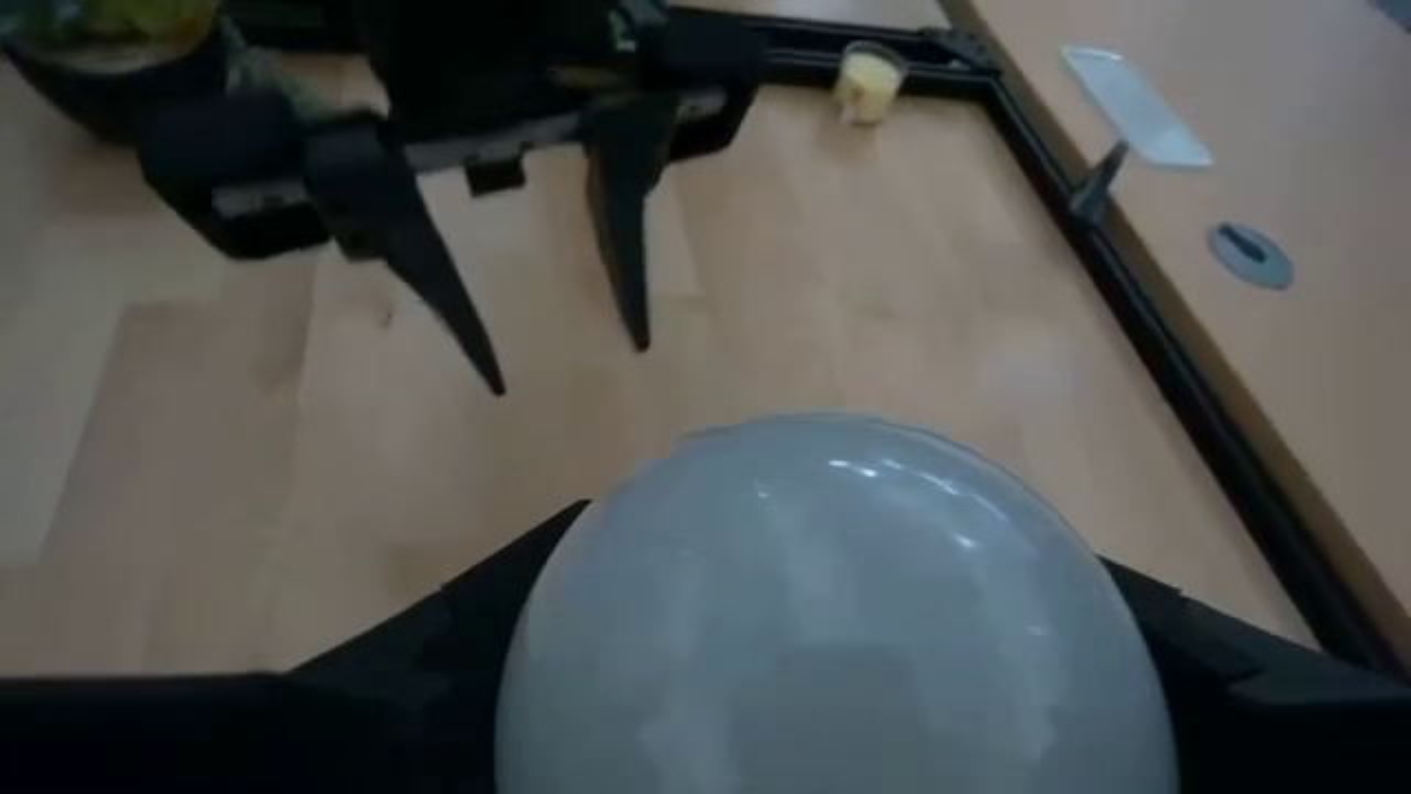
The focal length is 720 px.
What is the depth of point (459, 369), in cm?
36.5
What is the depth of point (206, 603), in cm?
28.4
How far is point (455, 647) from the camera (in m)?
0.064
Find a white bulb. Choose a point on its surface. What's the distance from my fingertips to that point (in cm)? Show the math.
Where the fingertips would meet: at (781, 523), depth ≈ 10.9 cm
White bulb: at (825, 618), depth ≈ 6.3 cm
Forward = object depth - fingertip depth = 6.3 - 10.9 = -4.6 cm
Right of the fingertips ≈ 0.0 cm
Down from the fingertips ≈ 0.1 cm
Straight-line distance = √(forward² + right² + down²) = √((-4.6)² + 0.0² + 0.1²) = 4.6 cm
